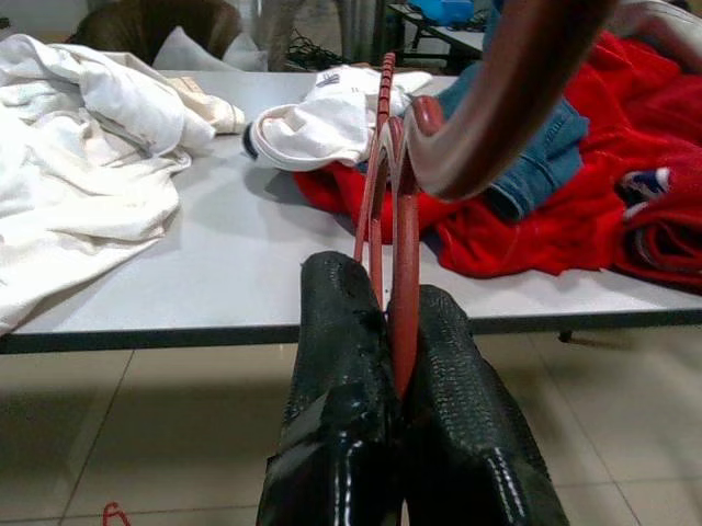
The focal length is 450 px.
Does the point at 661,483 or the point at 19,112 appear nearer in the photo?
the point at 19,112

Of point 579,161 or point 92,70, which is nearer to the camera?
point 579,161

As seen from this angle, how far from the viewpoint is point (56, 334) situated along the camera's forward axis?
247 millimetres

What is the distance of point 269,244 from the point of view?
33.6 centimetres

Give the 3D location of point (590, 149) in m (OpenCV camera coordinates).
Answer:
(0.187, -0.085, 0.343)

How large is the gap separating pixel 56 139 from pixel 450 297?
392 millimetres

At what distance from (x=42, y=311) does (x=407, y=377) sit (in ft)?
0.894

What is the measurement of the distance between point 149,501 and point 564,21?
104.8cm

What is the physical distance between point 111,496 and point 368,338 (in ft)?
3.405

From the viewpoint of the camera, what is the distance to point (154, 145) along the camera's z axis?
1.367ft

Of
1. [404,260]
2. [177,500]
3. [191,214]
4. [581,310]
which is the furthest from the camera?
[177,500]

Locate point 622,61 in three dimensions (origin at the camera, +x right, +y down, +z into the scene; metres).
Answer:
(0.250, -0.181, 0.406)

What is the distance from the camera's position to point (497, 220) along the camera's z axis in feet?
0.987

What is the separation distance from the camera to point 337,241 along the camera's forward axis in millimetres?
344

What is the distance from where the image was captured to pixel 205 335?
259 mm

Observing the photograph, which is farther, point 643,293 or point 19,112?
point 19,112

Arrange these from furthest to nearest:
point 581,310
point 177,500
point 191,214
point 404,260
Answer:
point 177,500 → point 191,214 → point 581,310 → point 404,260

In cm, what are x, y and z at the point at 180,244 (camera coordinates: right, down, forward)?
(-12.7, -1.0, 33.0)

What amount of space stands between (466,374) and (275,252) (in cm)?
27.6

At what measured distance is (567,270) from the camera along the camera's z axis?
324 mm

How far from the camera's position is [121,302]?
10.70 inches

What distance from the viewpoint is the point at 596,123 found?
387 millimetres

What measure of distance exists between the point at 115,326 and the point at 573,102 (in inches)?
16.12
